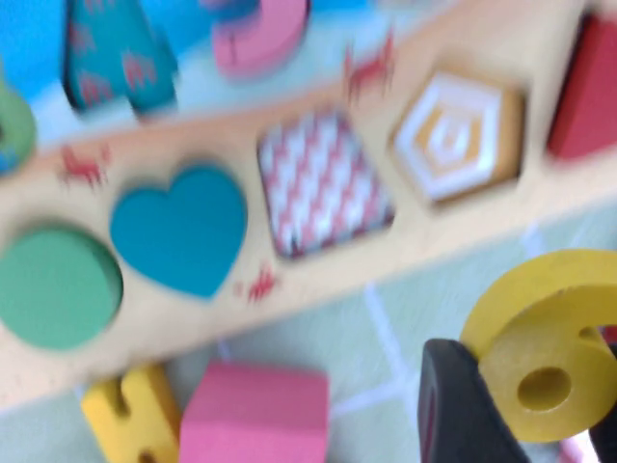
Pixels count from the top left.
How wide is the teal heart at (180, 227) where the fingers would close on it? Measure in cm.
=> 3
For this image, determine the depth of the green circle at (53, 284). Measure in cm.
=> 16
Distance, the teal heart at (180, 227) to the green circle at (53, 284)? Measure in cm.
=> 4
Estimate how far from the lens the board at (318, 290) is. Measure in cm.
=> 17
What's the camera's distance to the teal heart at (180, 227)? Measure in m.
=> 0.16
